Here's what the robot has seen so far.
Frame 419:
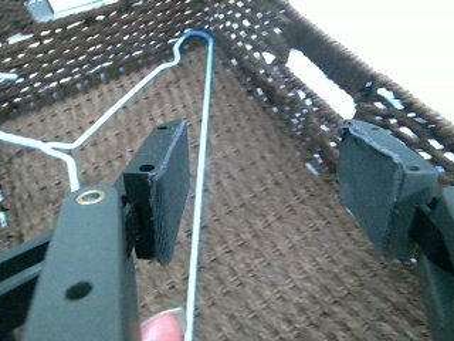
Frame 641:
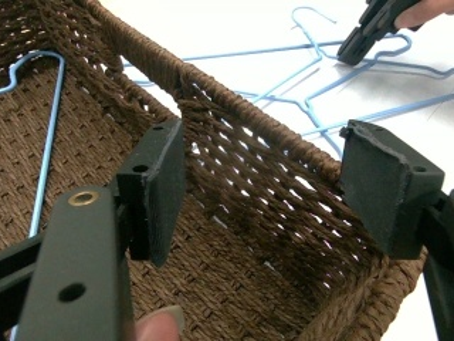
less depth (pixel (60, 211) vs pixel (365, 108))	Pixel (60, 211)
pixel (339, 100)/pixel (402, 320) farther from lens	Pixel (339, 100)
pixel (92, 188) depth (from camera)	8.1 centimeters
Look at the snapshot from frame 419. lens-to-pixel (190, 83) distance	33.6 centimeters
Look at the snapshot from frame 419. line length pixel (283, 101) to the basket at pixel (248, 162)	6.4 centimeters
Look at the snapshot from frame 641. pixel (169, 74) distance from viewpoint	18.9 centimeters
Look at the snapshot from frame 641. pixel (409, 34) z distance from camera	41.8 centimeters
